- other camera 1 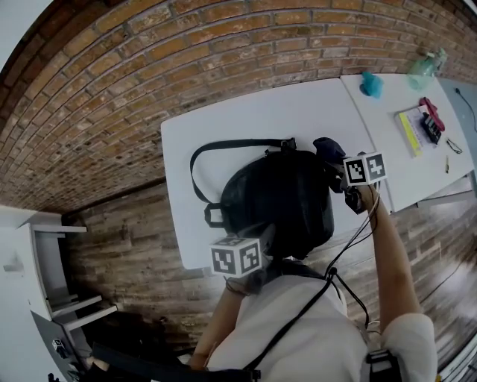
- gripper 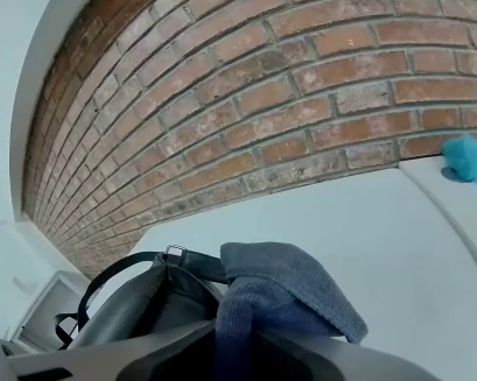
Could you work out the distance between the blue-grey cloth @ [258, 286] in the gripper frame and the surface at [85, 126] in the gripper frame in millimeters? 726
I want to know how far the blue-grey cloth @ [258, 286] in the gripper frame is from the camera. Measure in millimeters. 90
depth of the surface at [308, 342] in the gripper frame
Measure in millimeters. 58
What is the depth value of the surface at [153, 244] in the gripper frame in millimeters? 497
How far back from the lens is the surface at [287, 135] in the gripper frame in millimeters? 382
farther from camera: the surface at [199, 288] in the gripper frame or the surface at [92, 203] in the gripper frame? surface at [92, 203] in the gripper frame
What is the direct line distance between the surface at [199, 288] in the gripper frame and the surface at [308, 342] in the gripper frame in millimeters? 89
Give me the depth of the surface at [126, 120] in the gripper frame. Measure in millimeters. 453
